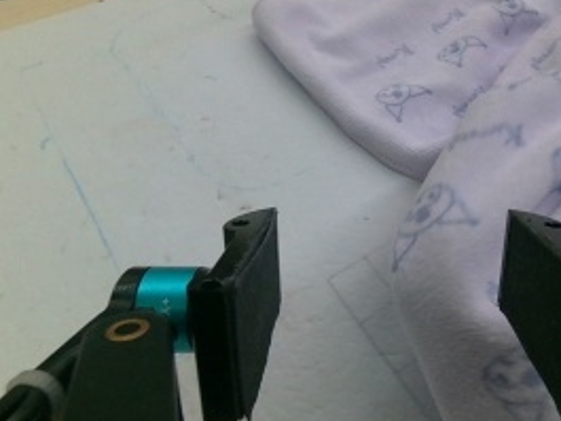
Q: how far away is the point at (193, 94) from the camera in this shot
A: 0.272 meters
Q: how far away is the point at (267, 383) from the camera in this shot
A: 0.172 meters
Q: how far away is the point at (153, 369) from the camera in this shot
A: 0.063 meters
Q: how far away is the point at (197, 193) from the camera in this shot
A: 0.229 meters
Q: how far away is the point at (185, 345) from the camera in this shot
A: 0.083 meters
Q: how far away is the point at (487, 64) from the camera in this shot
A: 0.265 meters
